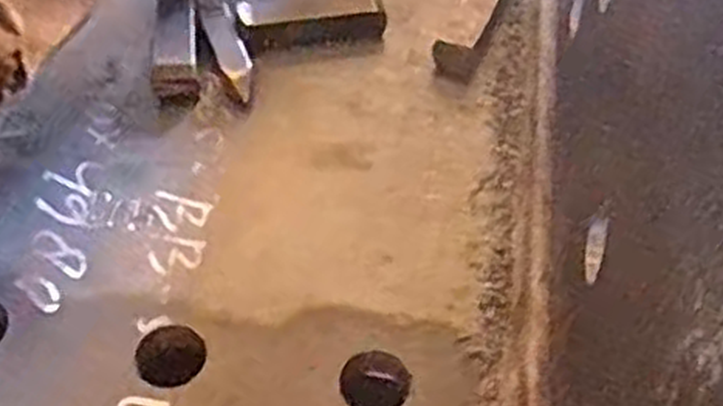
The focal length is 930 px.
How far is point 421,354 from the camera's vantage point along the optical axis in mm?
346

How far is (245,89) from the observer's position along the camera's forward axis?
41.8cm

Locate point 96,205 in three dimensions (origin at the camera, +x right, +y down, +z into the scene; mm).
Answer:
(-109, 1, 384)

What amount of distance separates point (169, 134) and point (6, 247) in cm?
8.4

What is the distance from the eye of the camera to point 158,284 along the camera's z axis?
0.361 metres

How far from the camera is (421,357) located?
1.134 feet

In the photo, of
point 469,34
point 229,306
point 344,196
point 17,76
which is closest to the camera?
point 17,76

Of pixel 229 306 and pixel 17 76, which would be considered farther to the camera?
pixel 229 306

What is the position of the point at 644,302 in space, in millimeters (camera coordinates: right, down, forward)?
(111, 39, 359)

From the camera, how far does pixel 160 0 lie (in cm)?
44.6

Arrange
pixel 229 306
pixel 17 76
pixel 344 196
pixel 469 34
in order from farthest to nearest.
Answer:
pixel 469 34, pixel 344 196, pixel 229 306, pixel 17 76

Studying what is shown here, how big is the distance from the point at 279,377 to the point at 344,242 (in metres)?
0.065

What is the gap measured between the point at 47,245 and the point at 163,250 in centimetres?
4.5

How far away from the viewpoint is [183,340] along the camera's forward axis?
1.136ft

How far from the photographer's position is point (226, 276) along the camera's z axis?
363 mm

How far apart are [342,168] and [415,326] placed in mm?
82

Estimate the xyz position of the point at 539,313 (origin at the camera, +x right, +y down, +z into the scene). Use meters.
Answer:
(0.069, 0.043, 0.358)

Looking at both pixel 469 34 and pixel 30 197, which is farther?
pixel 469 34

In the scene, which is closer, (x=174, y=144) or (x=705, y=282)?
(x=705, y=282)

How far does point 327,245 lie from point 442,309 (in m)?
0.053

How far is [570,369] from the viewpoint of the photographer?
1.124ft

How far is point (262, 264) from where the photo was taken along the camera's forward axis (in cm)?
36.7

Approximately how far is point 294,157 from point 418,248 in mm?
69
